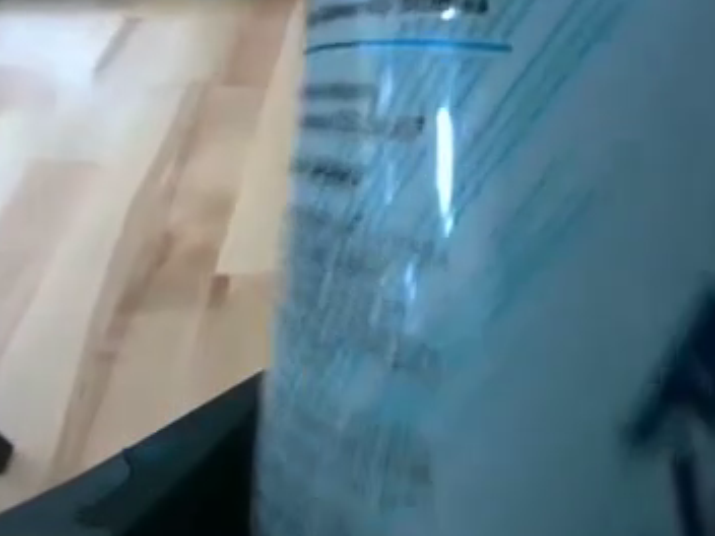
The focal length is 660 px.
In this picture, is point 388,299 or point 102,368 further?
point 102,368

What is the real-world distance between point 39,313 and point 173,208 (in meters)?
0.087

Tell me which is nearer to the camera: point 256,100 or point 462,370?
point 462,370

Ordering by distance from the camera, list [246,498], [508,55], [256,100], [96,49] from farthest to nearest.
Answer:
[96,49] > [256,100] > [246,498] > [508,55]

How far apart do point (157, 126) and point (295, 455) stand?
39.1cm

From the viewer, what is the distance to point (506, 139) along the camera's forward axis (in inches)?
2.27

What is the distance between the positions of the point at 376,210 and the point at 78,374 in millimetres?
274

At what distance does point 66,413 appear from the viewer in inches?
11.39

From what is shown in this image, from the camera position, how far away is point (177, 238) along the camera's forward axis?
0.357 metres

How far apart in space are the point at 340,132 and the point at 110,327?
281mm

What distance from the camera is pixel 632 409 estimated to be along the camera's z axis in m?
0.059

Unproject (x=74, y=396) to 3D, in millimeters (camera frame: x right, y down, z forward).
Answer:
(-121, 56, 294)

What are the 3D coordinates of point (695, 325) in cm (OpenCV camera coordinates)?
(3.2, 0.5, 5.9)

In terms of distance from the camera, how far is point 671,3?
0.176ft

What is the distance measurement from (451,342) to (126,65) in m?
0.481

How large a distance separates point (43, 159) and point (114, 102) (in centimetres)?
6.4

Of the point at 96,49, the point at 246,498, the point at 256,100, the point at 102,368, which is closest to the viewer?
the point at 246,498

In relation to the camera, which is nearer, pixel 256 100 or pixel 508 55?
pixel 508 55

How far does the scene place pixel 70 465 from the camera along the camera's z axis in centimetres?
27.1

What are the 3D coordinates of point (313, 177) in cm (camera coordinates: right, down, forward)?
(-0.4, -0.9, 7.0)

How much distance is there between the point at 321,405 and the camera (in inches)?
2.74

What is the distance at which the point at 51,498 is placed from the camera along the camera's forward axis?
6.6cm

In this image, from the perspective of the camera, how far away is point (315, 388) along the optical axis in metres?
0.070
